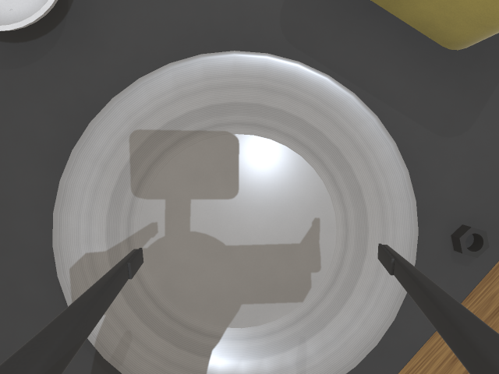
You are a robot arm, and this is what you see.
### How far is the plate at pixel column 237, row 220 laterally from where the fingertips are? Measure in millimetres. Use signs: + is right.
-14

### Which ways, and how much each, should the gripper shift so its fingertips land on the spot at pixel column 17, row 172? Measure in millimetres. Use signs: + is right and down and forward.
-159, -18, 88

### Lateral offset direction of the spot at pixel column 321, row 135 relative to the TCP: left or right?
right

